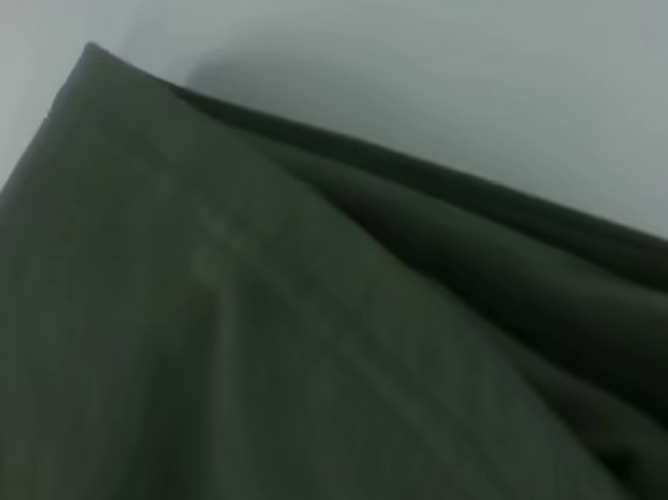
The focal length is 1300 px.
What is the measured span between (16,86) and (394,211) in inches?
5.89

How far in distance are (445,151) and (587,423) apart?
0.07 meters

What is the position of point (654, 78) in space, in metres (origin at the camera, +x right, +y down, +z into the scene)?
(0.066, -0.035, 0.267)

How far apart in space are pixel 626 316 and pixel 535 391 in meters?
0.02

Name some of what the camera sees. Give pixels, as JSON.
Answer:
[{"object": "shirt", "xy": [239, 449]}]

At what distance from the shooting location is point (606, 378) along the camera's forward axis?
0.25 metres

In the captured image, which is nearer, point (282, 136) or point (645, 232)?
point (645, 232)

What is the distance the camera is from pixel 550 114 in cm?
27.8

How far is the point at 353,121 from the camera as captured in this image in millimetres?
307

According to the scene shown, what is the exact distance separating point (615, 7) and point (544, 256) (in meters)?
0.06

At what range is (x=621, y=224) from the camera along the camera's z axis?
0.26m

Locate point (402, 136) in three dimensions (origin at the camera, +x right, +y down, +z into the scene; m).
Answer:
(0.016, -0.026, 0.298)

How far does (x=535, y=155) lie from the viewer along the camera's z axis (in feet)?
0.91

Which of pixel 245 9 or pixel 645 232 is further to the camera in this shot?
pixel 245 9

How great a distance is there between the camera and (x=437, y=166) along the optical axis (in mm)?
290

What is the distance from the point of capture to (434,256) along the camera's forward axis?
277 millimetres

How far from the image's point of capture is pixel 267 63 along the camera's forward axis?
0.33m
